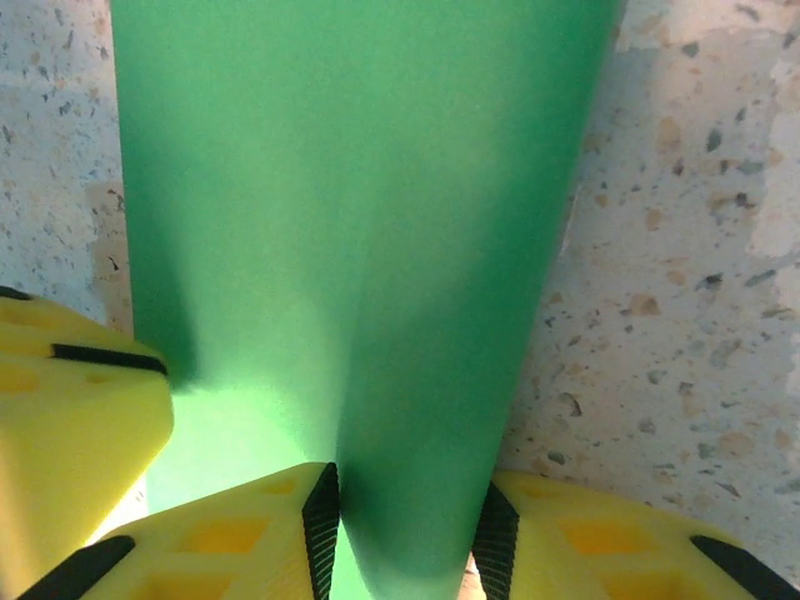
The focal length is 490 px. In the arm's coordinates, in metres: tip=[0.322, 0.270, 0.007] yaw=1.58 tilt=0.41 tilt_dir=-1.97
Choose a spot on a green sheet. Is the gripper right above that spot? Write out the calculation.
Green sheet: pixel (348, 168)
Where the gripper would land: (409, 486)
Offset right in the image ≈ -0.009 m
Offset up in the image ≈ 0.058 m
Image right, in the arm's axes = (cos(yaw), sin(yaw)) = (cos(1.58), sin(1.58)) = (-0.009, 1.000)
Image up, in the arm's axes = (-sin(yaw), cos(yaw)) = (-1.000, -0.009)
Move = offset right * image right + offset up * image up = -0.009 * (-0.009, 1.000) + 0.058 * (-1.000, -0.009) = (-0.058, -0.010) m
New position = tip + move = (0.322, 0.270) + (-0.058, -0.010) = (0.264, 0.260) m
Length of the move = sqrt((-0.058)^2 + (-0.010)^2) = 0.059 m
Lined up (within 0.02 m)? 0.059 >= 0.02, so no
